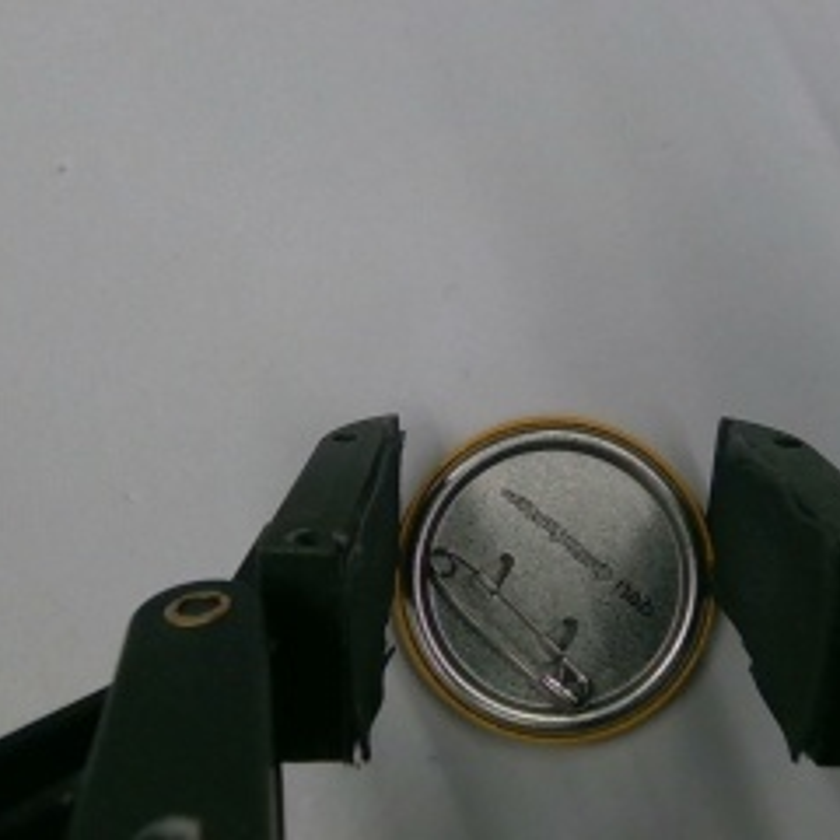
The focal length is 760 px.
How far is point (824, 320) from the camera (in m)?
0.117
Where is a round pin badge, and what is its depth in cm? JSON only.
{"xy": [551, 582], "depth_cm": 10.5}
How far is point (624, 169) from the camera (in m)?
0.124
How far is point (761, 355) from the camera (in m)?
0.116
